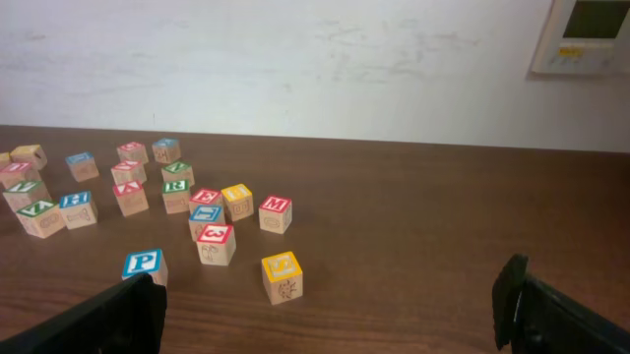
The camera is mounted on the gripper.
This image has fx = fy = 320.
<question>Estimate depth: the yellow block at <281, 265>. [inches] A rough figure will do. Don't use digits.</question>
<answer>Twelve inches.</answer>
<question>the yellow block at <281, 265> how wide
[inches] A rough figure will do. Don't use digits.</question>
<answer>One inch.</answer>
